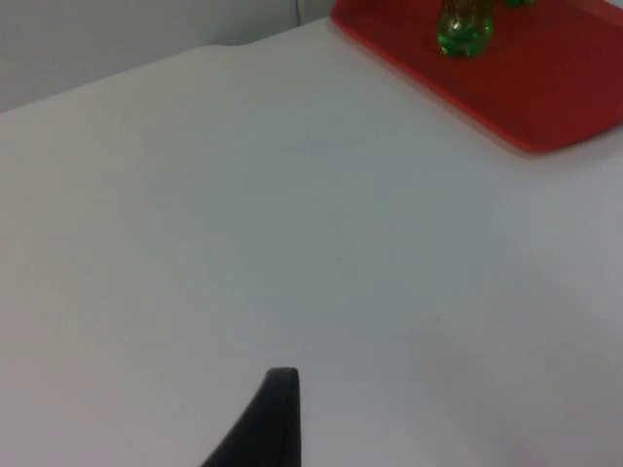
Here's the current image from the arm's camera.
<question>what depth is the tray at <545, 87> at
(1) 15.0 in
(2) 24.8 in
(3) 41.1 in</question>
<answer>2</answer>
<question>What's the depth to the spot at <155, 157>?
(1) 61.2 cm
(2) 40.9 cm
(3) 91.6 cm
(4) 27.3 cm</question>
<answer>1</answer>
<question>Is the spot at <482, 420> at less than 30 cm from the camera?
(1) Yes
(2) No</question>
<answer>2</answer>
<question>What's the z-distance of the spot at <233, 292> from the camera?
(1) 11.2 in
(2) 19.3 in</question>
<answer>2</answer>
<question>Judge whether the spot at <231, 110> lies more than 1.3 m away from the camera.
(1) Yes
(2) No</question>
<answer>2</answer>
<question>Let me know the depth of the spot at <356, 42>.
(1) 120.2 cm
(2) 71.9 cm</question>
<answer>2</answer>
